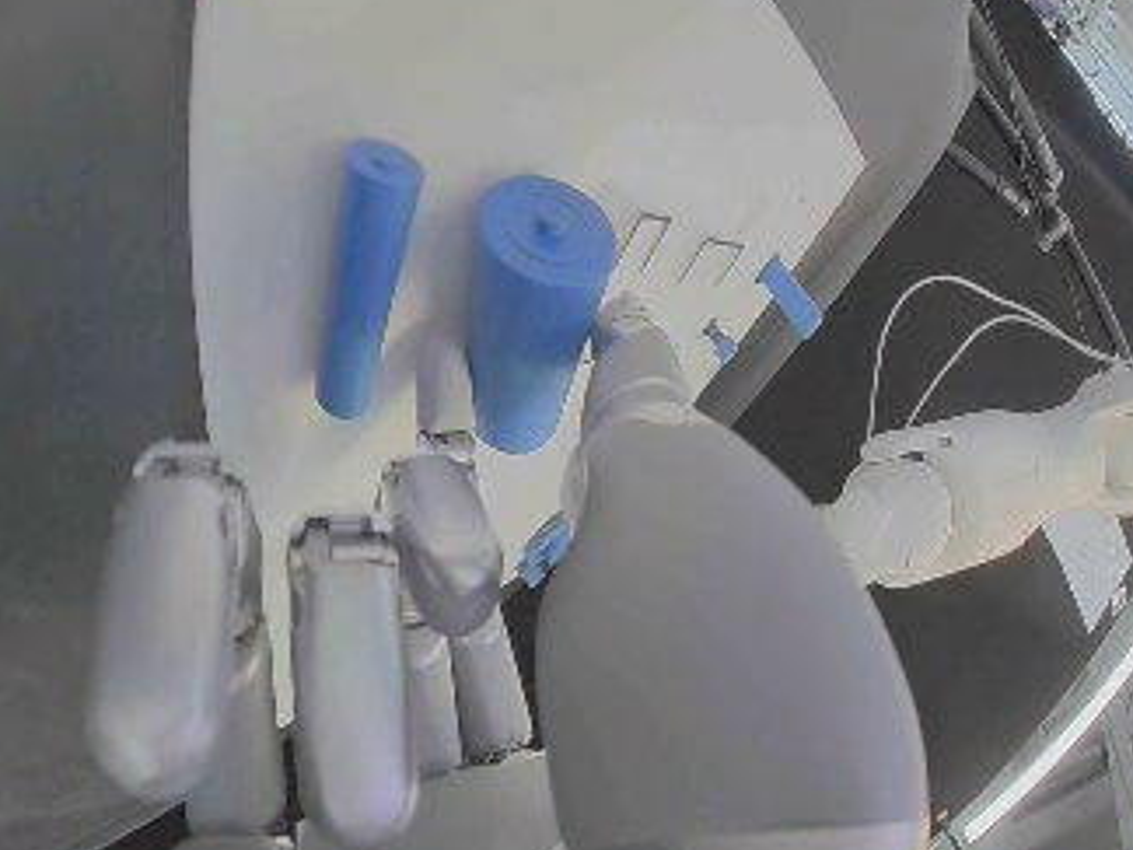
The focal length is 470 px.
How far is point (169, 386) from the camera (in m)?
0.085
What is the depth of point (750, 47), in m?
0.115
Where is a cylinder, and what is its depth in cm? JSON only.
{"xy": [382, 183], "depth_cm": 7.0}
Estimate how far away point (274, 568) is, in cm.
15.2
